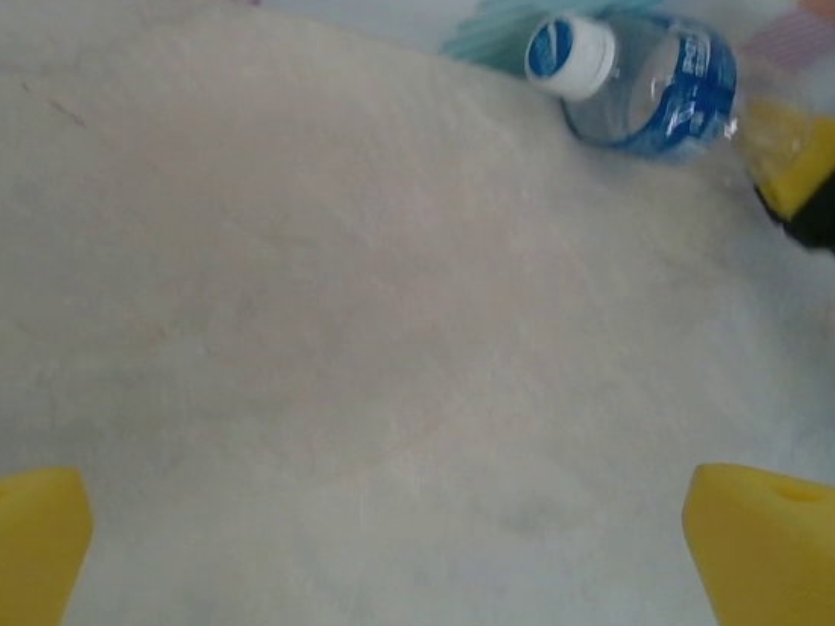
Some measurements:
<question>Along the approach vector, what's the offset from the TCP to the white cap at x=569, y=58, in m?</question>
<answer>I'd say 0.190 metres.</answer>
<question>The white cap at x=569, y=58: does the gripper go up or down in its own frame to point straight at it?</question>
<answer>Move up.</answer>
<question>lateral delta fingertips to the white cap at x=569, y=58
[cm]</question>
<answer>7.7 centimetres right, more or less.</answer>
